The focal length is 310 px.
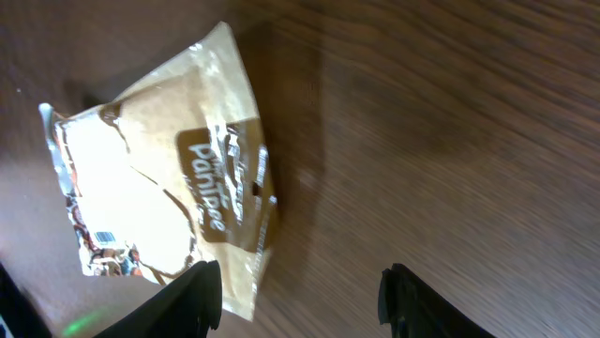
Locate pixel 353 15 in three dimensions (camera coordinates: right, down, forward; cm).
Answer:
(2.5, -6.7, 13.3)

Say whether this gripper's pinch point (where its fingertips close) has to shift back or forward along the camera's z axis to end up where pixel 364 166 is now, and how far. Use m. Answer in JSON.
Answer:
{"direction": "forward", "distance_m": 0.048}

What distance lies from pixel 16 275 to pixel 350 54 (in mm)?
572

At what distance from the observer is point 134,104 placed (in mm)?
186

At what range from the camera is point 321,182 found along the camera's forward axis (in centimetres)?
15.6

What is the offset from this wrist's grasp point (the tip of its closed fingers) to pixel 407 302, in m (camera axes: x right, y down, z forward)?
(0.029, 0.000, -0.016)

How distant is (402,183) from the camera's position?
0.135 metres

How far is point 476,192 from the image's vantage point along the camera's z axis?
12.0 centimetres

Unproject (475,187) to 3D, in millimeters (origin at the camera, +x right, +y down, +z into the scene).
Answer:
(71, 8, 120)

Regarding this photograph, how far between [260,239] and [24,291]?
0.481 m

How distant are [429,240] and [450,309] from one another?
70 millimetres

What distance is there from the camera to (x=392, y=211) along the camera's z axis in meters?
0.139

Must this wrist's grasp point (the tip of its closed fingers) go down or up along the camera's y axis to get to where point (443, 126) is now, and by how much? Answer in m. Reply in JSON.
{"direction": "up", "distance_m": 0.052}

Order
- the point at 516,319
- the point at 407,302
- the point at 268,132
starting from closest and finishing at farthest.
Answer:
the point at 407,302
the point at 516,319
the point at 268,132

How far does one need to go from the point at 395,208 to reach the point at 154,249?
0.157 meters

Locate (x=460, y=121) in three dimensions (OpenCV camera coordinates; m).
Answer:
(0.064, -0.018, 0.119)

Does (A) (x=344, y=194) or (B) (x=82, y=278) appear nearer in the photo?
(A) (x=344, y=194)

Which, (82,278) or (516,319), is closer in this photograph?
(516,319)

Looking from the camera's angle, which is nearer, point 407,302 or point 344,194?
point 407,302

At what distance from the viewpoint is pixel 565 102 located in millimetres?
102

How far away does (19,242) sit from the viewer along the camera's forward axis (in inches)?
16.19

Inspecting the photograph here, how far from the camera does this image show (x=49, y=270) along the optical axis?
14.67 inches

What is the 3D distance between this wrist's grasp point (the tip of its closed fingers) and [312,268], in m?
0.075

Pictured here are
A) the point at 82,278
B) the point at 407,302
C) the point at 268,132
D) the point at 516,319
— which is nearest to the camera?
the point at 407,302

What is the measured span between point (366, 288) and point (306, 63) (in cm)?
11.6

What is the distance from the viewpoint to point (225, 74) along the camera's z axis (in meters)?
0.150

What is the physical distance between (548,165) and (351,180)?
75 millimetres
